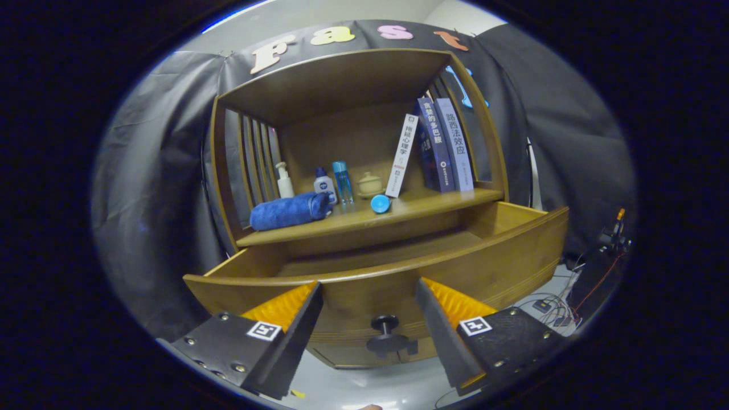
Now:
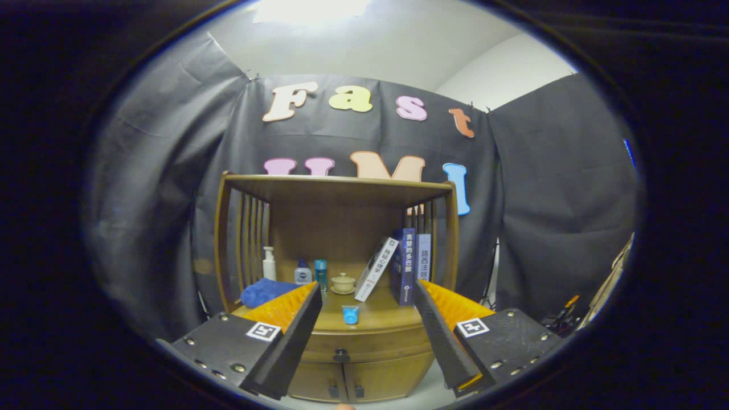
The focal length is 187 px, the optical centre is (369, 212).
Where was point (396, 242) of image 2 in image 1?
[416, 118]
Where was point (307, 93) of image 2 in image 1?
[287, 43]
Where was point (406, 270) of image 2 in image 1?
[436, 141]
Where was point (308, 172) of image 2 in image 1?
hidden
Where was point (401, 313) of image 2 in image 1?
[444, 197]
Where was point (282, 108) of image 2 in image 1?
[267, 59]
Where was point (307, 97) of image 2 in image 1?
[287, 45]
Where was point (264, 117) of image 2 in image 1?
[251, 71]
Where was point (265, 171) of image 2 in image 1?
hidden
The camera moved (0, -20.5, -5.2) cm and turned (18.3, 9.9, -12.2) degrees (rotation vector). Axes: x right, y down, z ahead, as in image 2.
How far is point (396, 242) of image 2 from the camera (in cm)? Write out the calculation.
Same point in image 1: (416, 118)
Lens distortion: too large to triangulate
Depth by eye ≈ 54.5 cm
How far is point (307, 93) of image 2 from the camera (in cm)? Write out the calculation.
Same point in image 1: (287, 43)
Lens distortion: too large to triangulate
Depth by eye ≈ 78.4 cm
